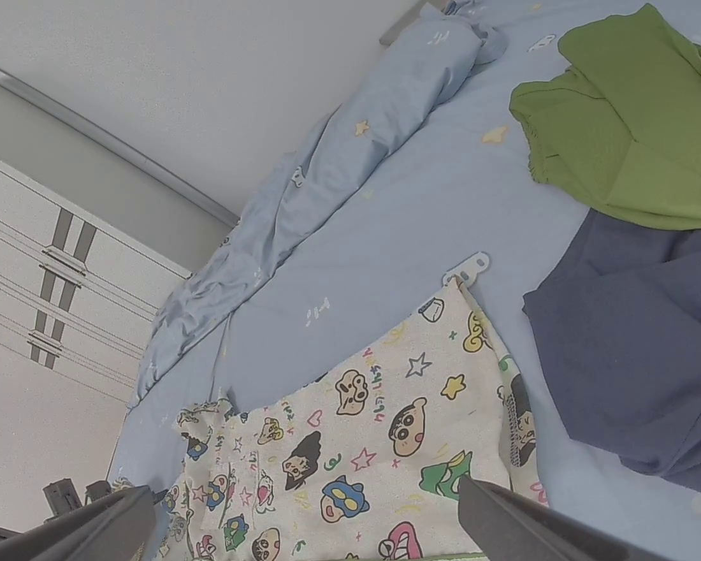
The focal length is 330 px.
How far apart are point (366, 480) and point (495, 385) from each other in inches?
5.11

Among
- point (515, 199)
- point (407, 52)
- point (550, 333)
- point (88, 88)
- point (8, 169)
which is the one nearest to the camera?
point (550, 333)

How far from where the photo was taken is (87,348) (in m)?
1.601

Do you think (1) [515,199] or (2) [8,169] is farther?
(2) [8,169]

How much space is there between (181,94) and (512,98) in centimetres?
154.6

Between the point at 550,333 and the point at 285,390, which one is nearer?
the point at 550,333

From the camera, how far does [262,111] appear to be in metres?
1.447

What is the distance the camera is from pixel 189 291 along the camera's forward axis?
0.929 m

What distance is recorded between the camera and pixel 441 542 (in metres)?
0.173

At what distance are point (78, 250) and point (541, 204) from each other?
166.1cm

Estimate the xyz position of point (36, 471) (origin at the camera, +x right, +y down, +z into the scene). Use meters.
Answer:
(-2.495, 1.479, 1.632)

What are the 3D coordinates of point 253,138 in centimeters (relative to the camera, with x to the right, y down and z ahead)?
(-45.4, -70.2, 152.5)

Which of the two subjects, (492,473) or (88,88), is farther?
(88,88)

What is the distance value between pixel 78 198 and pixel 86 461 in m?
2.187

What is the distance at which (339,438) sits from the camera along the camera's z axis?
0.307 m

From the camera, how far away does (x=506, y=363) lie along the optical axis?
0.781ft

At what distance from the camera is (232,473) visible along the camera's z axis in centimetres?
39.0

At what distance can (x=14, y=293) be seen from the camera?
49.86 inches

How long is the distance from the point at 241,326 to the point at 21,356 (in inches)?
90.76

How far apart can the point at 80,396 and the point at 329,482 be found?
264.5 cm

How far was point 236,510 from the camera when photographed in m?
0.336

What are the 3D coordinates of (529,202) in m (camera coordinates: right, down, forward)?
(0.174, -0.078, 0.306)

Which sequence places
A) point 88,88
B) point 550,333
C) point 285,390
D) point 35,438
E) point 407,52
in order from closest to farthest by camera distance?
point 550,333
point 285,390
point 407,52
point 88,88
point 35,438
